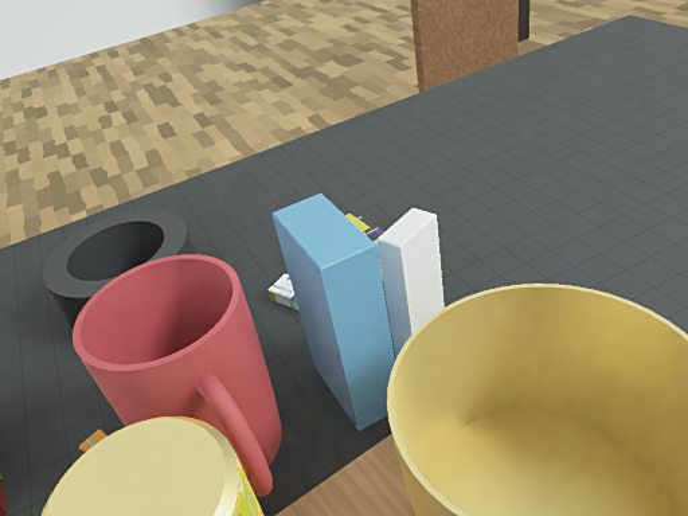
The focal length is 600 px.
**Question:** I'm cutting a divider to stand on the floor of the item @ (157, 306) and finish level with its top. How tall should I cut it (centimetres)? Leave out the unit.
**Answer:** 10.4

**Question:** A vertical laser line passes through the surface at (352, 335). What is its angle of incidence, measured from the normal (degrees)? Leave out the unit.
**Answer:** 90

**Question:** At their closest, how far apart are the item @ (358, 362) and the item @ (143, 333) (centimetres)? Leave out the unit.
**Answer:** 3.2

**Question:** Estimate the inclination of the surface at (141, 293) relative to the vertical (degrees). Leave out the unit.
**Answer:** 0

